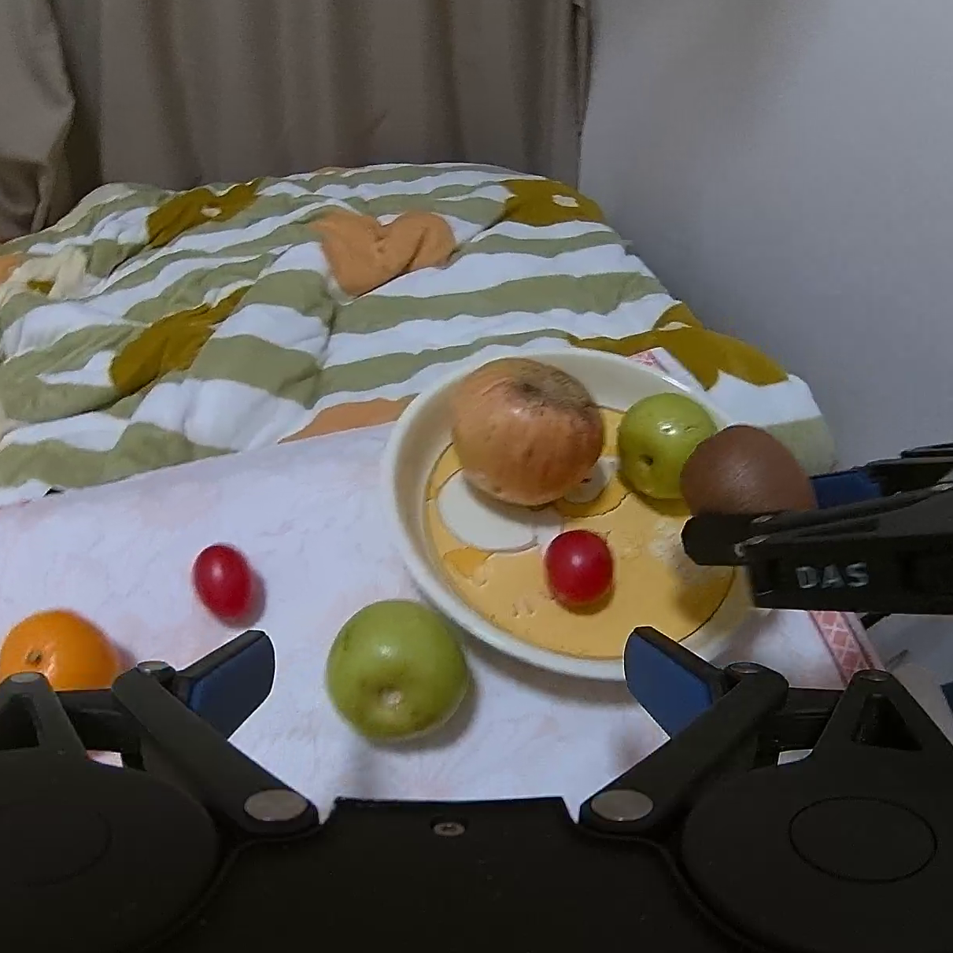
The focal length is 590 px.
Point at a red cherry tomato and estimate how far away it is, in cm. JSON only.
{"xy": [579, 560], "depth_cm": 24.7}
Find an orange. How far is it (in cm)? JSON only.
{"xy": [55, 642], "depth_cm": 19.2}
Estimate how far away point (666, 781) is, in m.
0.066
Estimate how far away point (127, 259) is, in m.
0.854
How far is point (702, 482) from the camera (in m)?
0.211
